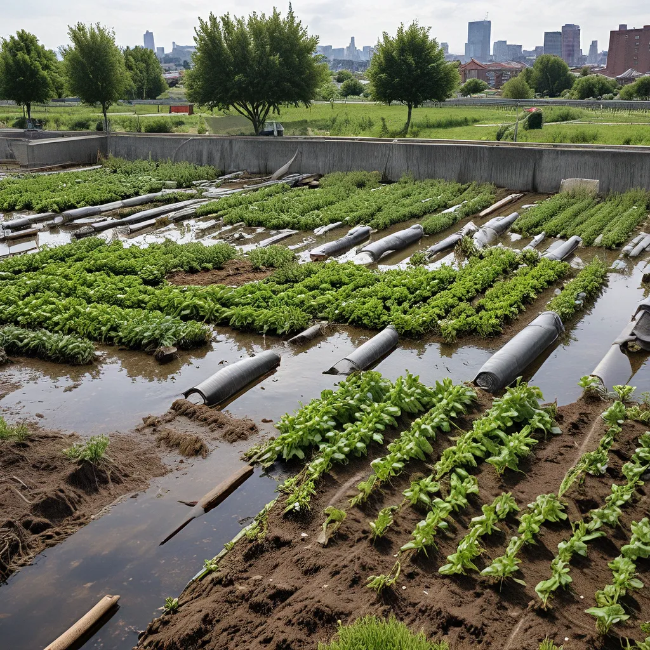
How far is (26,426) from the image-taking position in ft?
25.7

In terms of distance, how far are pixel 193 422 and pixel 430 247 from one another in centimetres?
910

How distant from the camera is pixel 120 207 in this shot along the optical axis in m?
21.1

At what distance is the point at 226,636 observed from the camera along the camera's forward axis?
4.90m

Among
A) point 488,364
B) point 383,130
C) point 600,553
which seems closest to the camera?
point 600,553

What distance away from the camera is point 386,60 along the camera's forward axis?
29625 millimetres

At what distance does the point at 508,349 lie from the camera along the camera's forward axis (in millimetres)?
9430

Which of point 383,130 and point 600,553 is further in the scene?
point 383,130

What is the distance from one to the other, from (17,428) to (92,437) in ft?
2.78

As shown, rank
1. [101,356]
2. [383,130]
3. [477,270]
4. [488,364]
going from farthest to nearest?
[383,130] > [477,270] > [101,356] > [488,364]

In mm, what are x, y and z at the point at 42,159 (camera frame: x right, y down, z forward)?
(-12880, -7560, 29734)

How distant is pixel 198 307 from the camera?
38.9 ft

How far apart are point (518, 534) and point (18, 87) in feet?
125

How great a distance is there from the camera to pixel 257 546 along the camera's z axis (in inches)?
234

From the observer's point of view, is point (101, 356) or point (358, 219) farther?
point (358, 219)

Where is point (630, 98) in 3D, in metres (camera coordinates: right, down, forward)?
(24.99, -18.54, 53.50)

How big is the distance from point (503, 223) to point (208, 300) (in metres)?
8.56

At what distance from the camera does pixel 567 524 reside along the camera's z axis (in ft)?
19.7

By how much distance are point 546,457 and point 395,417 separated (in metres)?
1.83

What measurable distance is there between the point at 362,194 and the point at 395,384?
1303cm

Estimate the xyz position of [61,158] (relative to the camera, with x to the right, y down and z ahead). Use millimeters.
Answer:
(-12151, -7677, 30078)

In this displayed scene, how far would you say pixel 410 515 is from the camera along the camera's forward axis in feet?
20.4

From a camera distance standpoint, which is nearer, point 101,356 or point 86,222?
point 101,356
